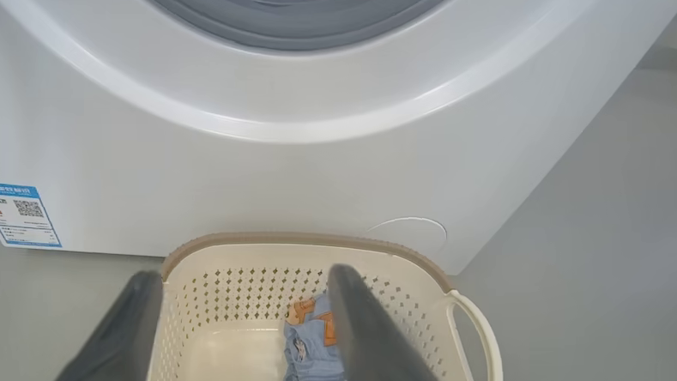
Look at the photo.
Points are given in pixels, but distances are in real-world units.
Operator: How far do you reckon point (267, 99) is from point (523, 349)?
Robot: 42.7cm
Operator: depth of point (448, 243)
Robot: 51.6cm
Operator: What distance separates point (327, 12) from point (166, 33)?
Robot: 11.9cm
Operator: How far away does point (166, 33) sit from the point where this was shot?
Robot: 29.7cm
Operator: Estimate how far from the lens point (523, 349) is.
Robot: 54.6cm
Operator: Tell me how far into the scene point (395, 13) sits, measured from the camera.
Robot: 31.7cm
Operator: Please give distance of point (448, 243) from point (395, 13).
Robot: 28.4cm
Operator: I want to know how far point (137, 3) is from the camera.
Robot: 27.7cm
